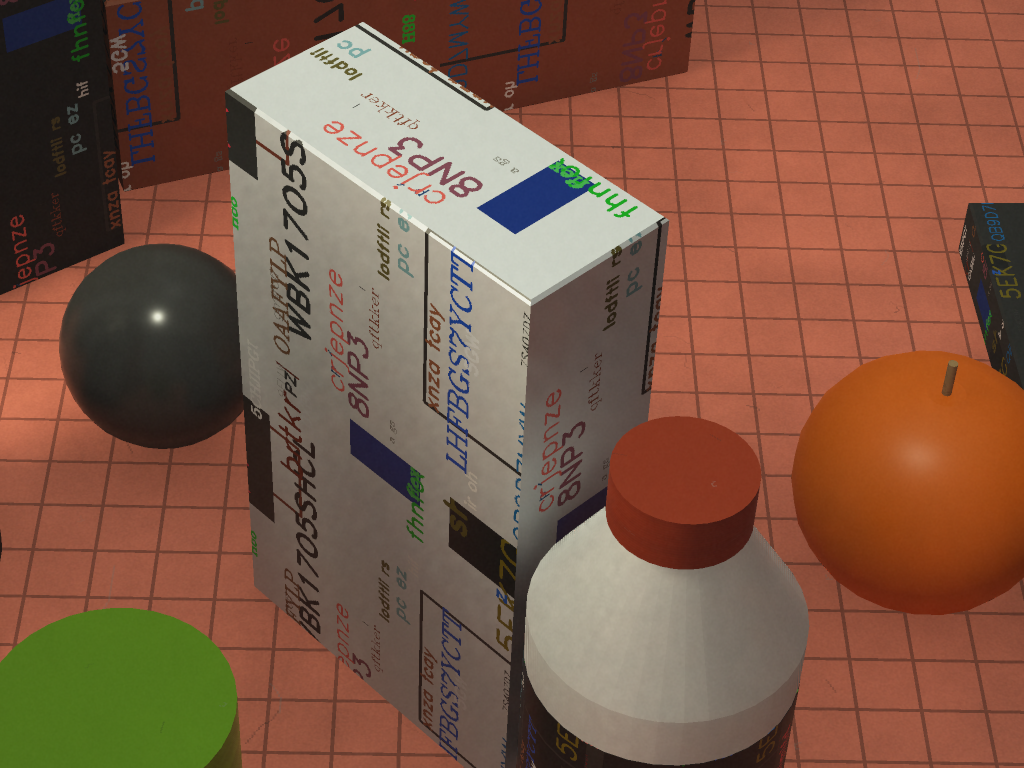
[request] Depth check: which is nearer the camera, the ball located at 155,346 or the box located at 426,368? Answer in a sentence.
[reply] The box is closer.
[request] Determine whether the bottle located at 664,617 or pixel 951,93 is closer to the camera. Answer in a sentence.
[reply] The bottle located at 664,617 is closer.
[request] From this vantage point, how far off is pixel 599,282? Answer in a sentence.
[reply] The depth is 0.470 meters.
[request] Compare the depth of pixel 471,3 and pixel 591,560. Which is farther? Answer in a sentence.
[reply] That's pixel 471,3.
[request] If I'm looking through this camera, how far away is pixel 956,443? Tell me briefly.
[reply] Estimated at 0.576 meters.
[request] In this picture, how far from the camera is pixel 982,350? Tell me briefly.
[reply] Somewhere near 0.694 meters.
